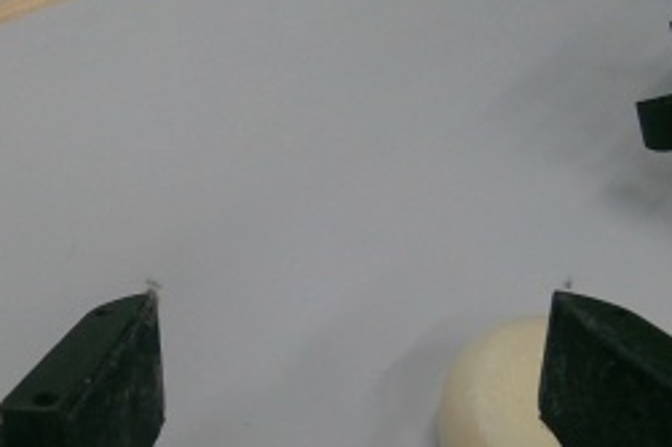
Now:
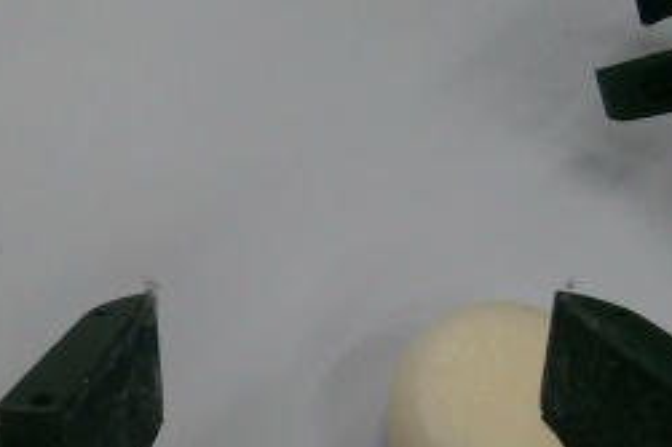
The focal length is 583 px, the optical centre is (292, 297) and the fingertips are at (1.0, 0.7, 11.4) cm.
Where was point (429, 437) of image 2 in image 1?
[484, 436]
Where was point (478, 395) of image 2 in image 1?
[528, 399]
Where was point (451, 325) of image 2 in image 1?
[500, 335]
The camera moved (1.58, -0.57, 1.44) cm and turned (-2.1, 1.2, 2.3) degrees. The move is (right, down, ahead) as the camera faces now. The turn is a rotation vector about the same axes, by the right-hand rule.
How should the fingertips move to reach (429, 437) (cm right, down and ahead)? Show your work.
In image 1: (484, 436)
Lens distortion: small
Without the rotation = (484, 436) rotated by (2.1, -1.2, -2.3) degrees = (474, 405)
Shift in x = 474 - 429 = 45 px
Pixels from centre = 474 - 292 = 182 px
Depth = (focal length × move right - pixels from centre × move ahead) / shift = (583 × 1.58 - 182 × 1.44) / 45 = (921.14 - 262.08) / 45 = 659.06 / 45 = 14.6 cm
Right of the camera = (x - centre x) × depth / focal length = (429 - 292) × 14.6 / 583 = 3.4 cm
Down from the camera = (y - centre y) × depth / focal length = (437 - 297) × 14.6 / 583 = 3.5 cm
From the fingertips = (right, down, depth) - fingertips = (3.4, 3.5, 14.6) - (1.0, 0.7, 11.4) = (2.4, 2.8, 3.2) cm
Is that point where the fingertips would close? no
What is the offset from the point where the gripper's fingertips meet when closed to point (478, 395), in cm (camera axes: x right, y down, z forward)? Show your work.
In image 1: (528, 399)
Lens distortion: small
Without the rotation = (528, 399) rotated by (2.1, -1.2, -2.3) degrees = (516, 367)
Shift in x = 516 - 478 = 38 px
Pixels from centre = 516 - 292 = 224 px
Depth = (focal length × move right - pixels from centre × move ahead) / shift = (583 × 1.58 - 224 × 1.44) / 38 = (921.14 - 322.56) / 38 = 598.58 / 38 = 15.8 cm
Right of the camera = (x - centre x) × depth / focal length = (478 - 292) × 15.8 / 583 = 5.0 cm
Down from the camera = (y - centre y) × depth / focal length = (395 - 297) × 15.8 / 583 = 2.7 cm
From the fingertips = (right, down, depth) - fingertips = (5.0, 2.7, 15.8) - (1.0, 0.7, 11.4) = (4.0, 2.0, 4.4) cm
Is that point where the fingertips would close? no
